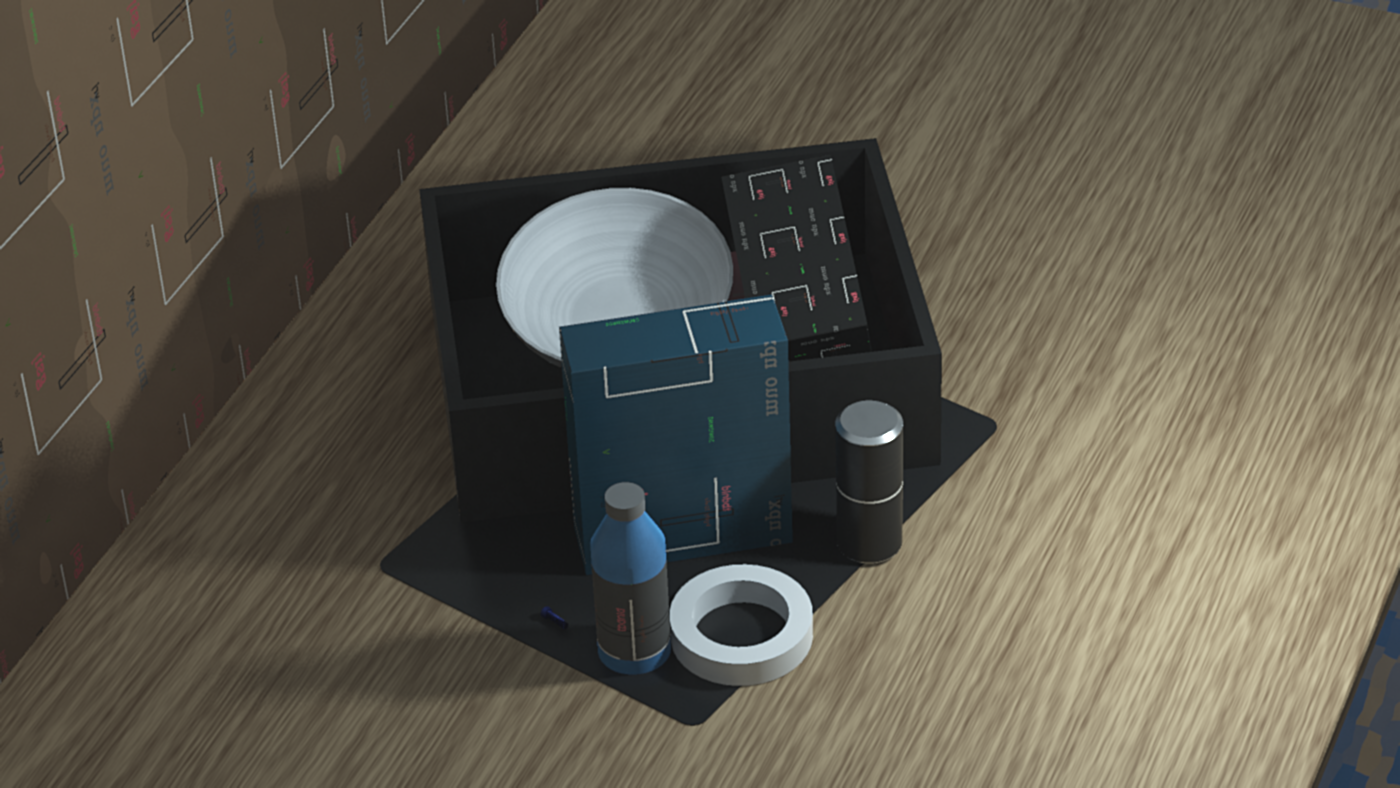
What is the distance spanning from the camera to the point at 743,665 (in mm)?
2736

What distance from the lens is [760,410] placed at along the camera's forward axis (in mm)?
2776

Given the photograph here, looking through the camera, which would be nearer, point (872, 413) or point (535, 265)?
point (872, 413)

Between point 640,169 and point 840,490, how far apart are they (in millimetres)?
405

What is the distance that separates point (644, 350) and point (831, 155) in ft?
1.378

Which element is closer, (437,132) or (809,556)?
(809,556)

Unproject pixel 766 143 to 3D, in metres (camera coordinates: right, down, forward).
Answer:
(0.062, -0.233, 3.294)

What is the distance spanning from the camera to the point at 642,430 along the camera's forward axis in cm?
276.5

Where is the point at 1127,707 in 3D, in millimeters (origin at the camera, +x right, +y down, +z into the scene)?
(328, 241, 2720)

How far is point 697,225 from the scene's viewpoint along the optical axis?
2979 millimetres

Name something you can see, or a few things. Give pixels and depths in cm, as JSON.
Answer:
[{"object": "bowl", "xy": [609, 263], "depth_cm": 300.4}, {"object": "can", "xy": [869, 481], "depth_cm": 278.9}]

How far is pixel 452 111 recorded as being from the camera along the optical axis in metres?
3.563

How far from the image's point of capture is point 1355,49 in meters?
3.378

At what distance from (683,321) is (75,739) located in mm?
569

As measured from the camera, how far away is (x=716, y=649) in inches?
108.17

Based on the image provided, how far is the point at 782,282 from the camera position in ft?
9.501

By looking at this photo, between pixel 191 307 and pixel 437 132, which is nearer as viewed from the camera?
pixel 191 307

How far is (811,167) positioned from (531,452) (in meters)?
0.339
